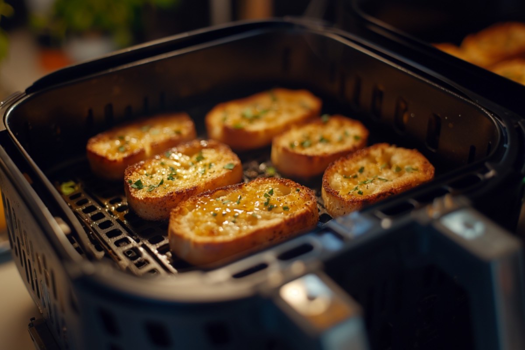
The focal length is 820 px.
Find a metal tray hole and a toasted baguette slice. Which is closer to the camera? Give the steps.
Metal tray hole: pixel (431, 195), depth ≈ 41.6 cm
Toasted baguette slice: pixel (239, 218), depth ≈ 49.8 cm
Depths: 41.6 < 49.8
Answer: metal tray hole
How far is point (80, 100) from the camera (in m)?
0.561
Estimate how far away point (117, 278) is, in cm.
35.4
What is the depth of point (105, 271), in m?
0.359
